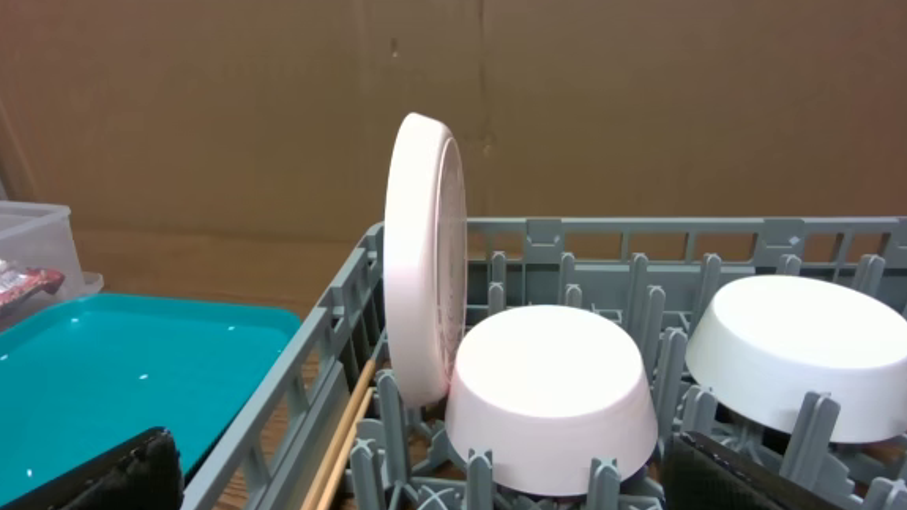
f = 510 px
**Question:** Please report the distance between the lens and the upright plate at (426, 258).
Options: 53.4 cm | 25.1 cm
**Answer:** 25.1 cm

